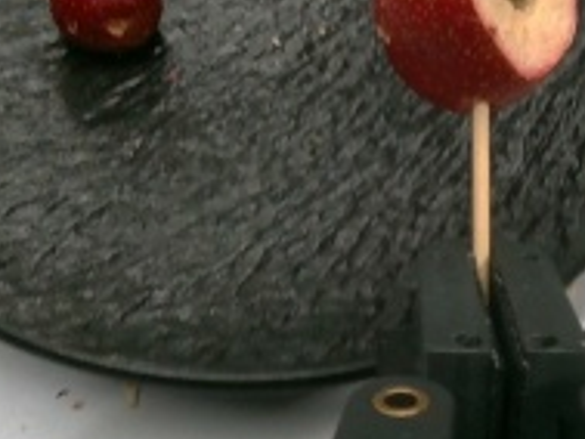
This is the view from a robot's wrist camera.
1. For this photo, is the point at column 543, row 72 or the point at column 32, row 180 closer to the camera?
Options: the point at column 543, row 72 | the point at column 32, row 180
the point at column 543, row 72
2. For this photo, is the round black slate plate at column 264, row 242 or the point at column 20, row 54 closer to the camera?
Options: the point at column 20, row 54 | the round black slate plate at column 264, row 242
the round black slate plate at column 264, row 242
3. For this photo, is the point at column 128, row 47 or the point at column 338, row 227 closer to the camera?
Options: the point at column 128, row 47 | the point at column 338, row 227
the point at column 338, row 227
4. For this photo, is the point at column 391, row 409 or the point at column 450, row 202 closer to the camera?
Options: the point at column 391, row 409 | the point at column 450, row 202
the point at column 391, row 409
